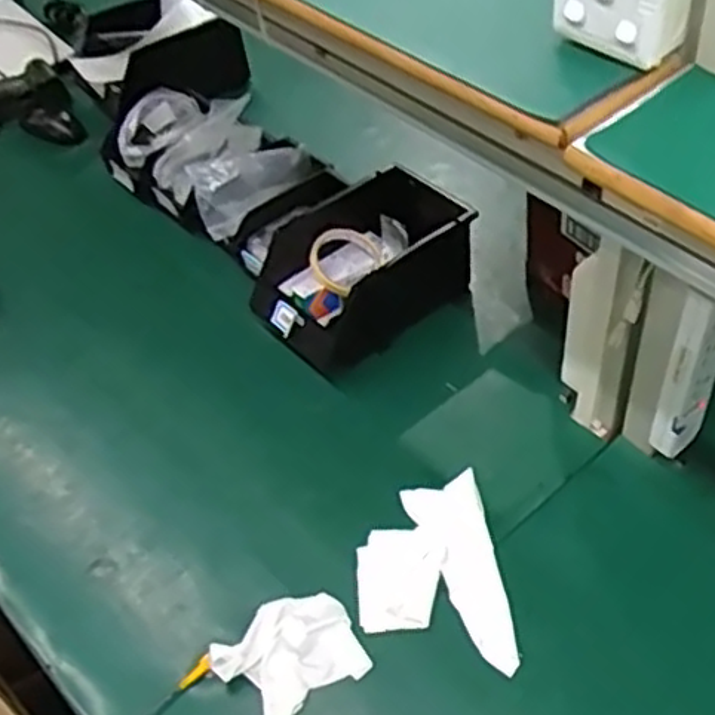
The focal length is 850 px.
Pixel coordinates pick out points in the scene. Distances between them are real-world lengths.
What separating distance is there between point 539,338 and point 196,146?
583mm

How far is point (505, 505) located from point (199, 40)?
0.973 meters

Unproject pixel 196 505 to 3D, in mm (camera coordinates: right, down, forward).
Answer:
(-172, 163, 956)

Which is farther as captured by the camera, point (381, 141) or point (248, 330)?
point (381, 141)

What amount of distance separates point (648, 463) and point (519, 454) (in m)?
0.143

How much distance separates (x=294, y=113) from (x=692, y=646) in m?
1.092

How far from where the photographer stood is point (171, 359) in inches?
44.20

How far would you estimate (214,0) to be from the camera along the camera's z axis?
96.0 centimetres

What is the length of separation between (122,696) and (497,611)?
1.181ft

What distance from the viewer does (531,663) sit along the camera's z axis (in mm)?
756

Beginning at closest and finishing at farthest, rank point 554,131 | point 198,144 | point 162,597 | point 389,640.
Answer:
point 554,131 < point 389,640 < point 162,597 < point 198,144

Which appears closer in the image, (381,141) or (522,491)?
(522,491)

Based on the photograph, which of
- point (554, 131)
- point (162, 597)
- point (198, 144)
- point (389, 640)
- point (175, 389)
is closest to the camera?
point (554, 131)

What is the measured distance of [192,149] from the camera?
130.0 cm

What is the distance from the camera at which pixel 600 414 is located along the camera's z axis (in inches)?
36.48

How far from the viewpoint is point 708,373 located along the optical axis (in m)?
0.783

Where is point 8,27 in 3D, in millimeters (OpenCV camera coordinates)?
(-635, -605, 1759)

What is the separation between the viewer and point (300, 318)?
1.058 metres

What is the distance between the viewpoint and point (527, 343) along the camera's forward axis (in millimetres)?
1065

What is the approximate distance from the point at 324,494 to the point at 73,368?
1.377 ft

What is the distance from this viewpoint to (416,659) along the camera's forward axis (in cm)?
77.7

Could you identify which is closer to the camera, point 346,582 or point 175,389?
point 346,582

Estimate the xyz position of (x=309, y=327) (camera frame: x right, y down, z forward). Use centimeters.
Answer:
(-5.5, -3.4, 106.9)
